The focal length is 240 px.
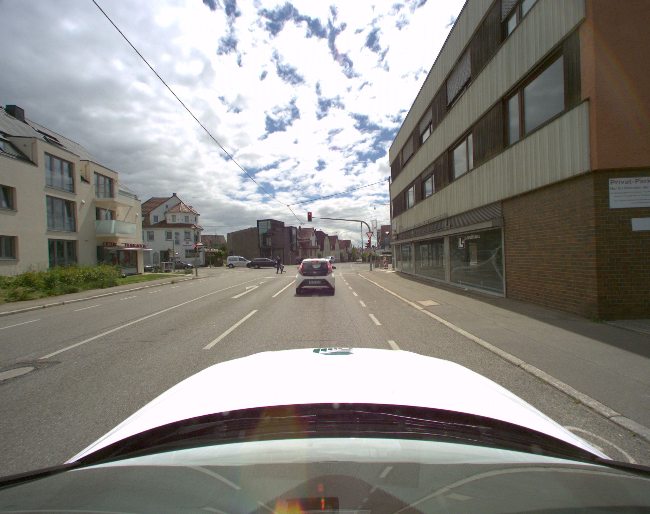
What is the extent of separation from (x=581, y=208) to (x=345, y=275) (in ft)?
50.0

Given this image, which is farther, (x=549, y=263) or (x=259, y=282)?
(x=259, y=282)

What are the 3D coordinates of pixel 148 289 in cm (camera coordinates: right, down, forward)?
(-1088, 199, 1463)

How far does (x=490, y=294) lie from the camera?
321 inches

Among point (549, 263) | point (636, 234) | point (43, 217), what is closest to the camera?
point (636, 234)

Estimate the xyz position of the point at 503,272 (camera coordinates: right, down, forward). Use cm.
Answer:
(540, 53, 757)

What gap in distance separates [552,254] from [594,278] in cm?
105

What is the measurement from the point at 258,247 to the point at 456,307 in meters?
49.7

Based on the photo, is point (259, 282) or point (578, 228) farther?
point (259, 282)

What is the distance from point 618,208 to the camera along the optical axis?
4.94 metres

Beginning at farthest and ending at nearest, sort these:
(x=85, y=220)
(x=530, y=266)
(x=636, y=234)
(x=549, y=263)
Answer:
(x=85, y=220), (x=530, y=266), (x=549, y=263), (x=636, y=234)

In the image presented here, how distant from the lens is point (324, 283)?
9.63 metres

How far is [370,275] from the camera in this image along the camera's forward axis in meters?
18.8

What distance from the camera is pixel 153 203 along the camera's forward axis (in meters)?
46.4

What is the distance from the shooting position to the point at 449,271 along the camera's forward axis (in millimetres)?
11216

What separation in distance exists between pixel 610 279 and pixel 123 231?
1087 inches

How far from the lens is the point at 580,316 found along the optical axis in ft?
17.1

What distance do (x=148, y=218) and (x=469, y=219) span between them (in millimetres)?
51968

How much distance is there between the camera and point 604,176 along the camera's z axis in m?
4.91

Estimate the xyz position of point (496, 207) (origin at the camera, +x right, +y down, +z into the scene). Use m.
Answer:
(5.33, -1.50, 7.78)

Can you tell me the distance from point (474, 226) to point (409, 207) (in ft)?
27.8

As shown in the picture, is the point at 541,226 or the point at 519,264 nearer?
the point at 541,226

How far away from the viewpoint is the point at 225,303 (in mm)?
8216
